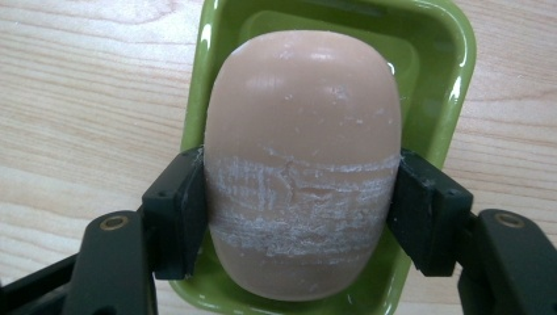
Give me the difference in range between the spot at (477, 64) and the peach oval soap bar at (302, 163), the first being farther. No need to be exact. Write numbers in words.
Five centimetres

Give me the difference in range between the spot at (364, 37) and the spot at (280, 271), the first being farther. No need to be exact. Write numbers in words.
Four centimetres

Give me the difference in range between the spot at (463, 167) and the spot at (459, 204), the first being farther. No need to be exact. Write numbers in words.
Seven centimetres

